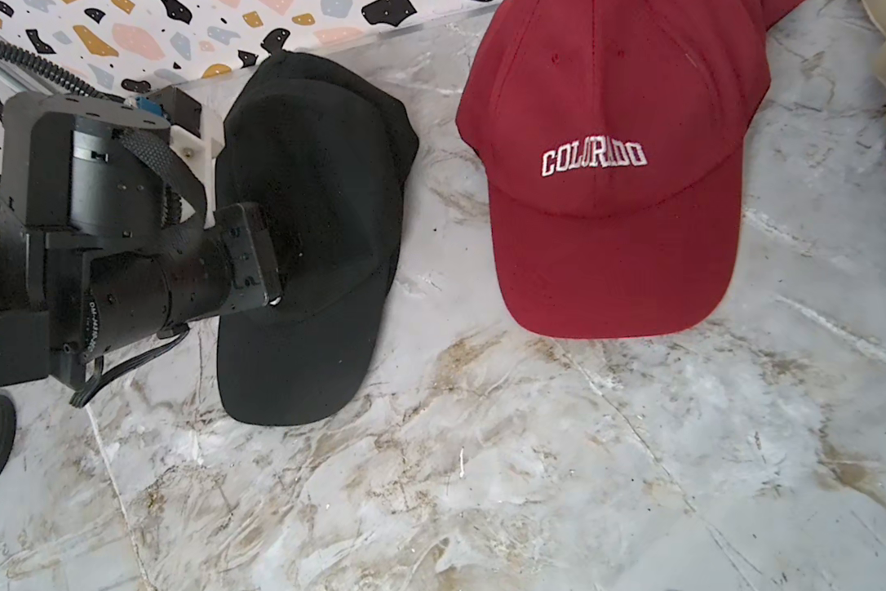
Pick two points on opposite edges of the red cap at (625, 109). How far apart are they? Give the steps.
True size ≈ 18.6 cm
Edge pixels: (472, 68), (741, 141)
Size in the image = √((741 − 472)² + (141 − 68)²) = 279 px
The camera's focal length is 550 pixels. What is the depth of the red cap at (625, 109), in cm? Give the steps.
Depth = focal length × true size ÷ size in the image = 550 × 18.6 ÷ 279 = 36.7 cm
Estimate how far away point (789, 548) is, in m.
0.293
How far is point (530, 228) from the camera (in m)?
0.397
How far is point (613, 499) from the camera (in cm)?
33.8
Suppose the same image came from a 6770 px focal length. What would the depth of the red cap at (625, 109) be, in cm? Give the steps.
Depth = focal length × true size ÷ size in the image = 6770 × 18.6 ÷ 279 = 451.3 cm
